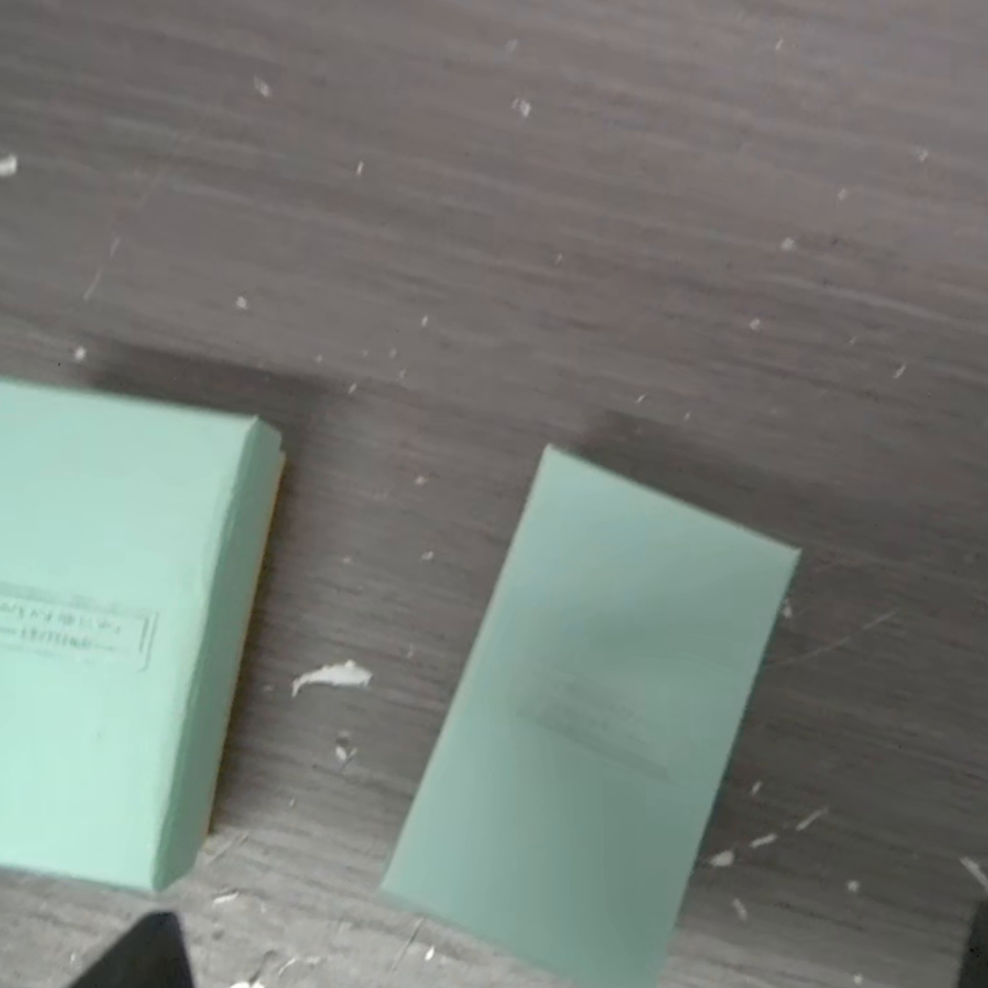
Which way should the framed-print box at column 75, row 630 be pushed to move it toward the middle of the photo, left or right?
right
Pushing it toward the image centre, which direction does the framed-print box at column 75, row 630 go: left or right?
right
